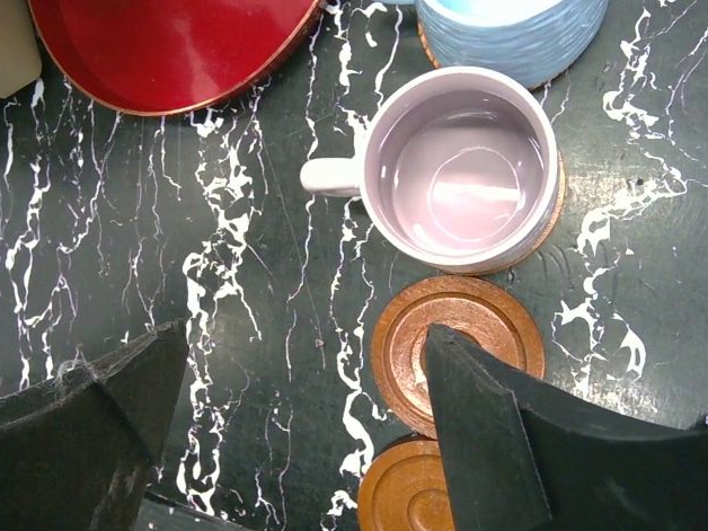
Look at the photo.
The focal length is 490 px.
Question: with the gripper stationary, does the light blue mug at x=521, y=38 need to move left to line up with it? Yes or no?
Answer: yes

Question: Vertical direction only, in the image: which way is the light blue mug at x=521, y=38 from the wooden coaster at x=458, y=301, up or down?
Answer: up

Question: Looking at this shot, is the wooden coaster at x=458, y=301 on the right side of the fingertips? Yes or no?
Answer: yes

